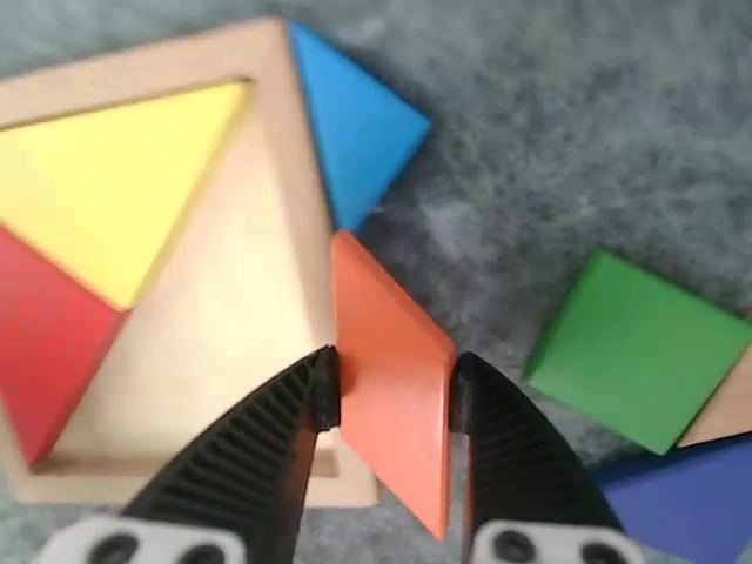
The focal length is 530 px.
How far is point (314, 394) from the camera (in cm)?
11.5
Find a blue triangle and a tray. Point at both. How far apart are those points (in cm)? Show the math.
Blue triangle: pixel (353, 129), depth: about 11.7 cm
Tray: pixel (299, 176), depth: about 12.2 cm
Difference in the image plane: about 1.6 cm
Depth difference = 12.2 - 11.7 = 0.5 cm
Straight-line distance = sqrt(difference in the image plane^2 + depth difference^2) = sqrt(1.6^2 + 0.5^2) = 1.7 cm
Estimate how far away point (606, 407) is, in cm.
12.4
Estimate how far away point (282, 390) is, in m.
0.110
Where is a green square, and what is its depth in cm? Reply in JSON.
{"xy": [635, 351], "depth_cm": 12.0}
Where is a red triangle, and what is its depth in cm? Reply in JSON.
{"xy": [48, 340], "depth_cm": 15.3}
